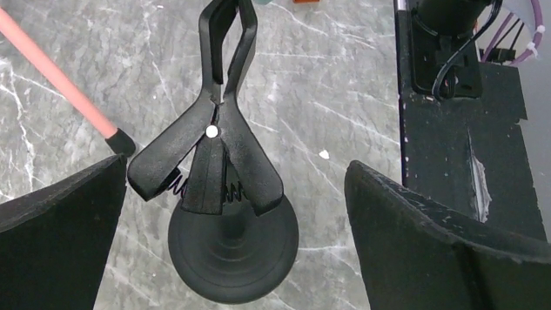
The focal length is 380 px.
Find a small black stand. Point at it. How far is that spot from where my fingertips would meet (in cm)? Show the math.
Where the fingertips would meet: at (234, 166), depth ≈ 14.9 cm
Small black stand: at (233, 229), depth ≈ 31.1 cm
Ahead = object depth − fingertip depth = 31.1 − 14.9 = 16.2 cm
Right of the fingertips ≈ -0.7 cm
Down from the fingertips ≈ 7.1 cm
Straight-line distance = √(ahead² + right² + down²) = √(16.2² + (-0.7)² + 7.1²) = 17.7 cm
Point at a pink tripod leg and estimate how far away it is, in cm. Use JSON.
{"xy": [29, 50], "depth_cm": 29.1}
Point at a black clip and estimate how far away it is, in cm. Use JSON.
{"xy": [228, 152], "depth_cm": 12.1}
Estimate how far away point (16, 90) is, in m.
0.396
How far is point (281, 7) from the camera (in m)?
0.452
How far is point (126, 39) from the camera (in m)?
0.429
